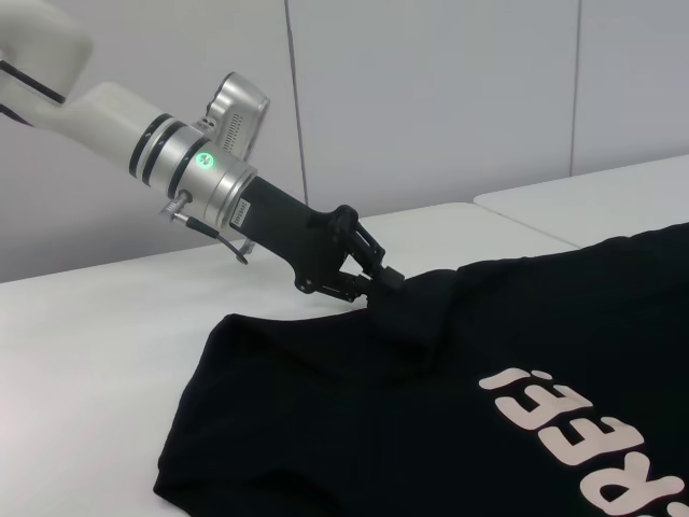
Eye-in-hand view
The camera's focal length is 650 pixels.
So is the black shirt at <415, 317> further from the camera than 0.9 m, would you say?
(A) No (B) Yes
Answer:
A
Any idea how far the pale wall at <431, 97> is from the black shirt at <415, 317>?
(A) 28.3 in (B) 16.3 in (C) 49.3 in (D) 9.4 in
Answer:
B
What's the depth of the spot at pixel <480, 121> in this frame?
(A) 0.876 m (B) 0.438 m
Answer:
A
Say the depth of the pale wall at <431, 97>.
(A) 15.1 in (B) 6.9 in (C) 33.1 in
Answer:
C
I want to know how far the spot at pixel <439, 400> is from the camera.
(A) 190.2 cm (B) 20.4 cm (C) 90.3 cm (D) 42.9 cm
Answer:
D
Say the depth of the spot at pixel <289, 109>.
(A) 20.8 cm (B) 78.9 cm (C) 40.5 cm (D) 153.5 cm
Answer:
B
